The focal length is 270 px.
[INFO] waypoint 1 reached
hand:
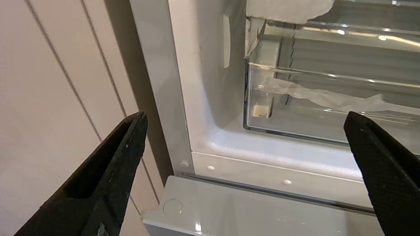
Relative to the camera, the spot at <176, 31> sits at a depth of 0.189 meters.
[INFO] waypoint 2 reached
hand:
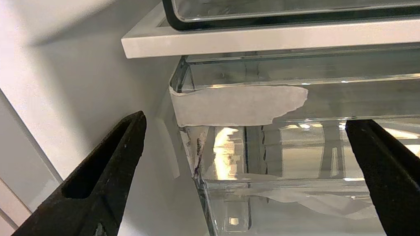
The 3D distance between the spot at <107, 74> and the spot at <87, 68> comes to 0.008 meters.
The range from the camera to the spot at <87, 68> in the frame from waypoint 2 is 0.115 meters.
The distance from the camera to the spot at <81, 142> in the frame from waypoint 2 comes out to 0.108 meters.
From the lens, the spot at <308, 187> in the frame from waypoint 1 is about 0.265 meters away.
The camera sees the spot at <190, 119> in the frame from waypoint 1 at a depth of 0.247 meters.
